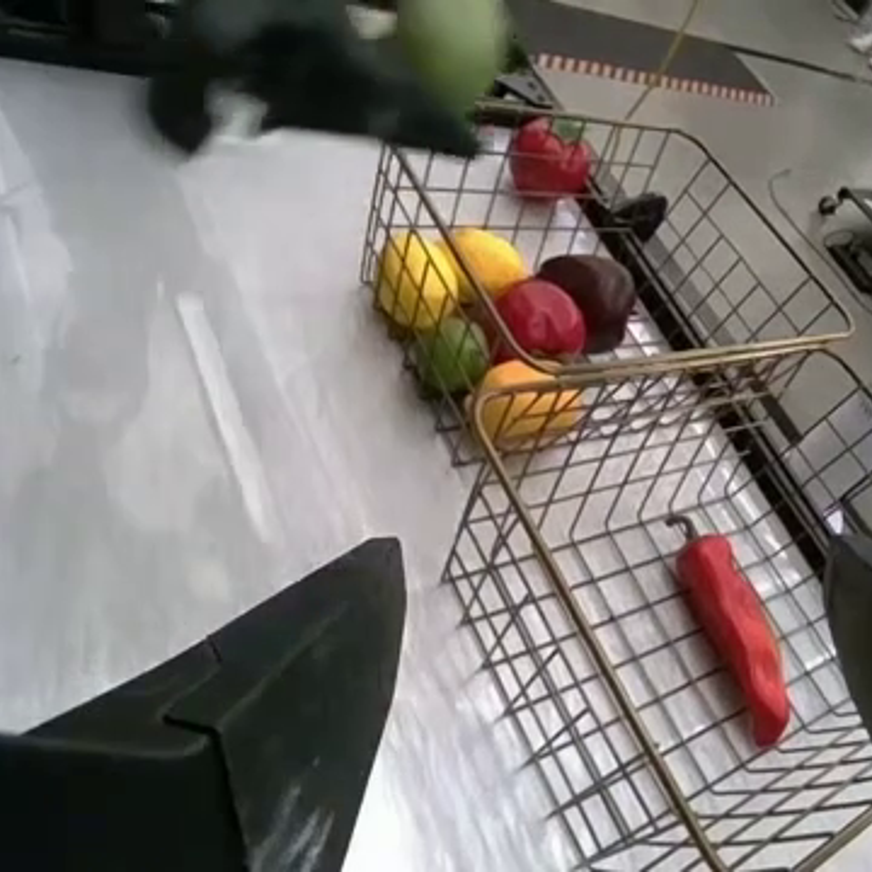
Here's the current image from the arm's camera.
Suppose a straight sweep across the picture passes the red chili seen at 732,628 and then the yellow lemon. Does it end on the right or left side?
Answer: left
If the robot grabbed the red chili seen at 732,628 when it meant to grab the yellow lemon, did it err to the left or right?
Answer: right
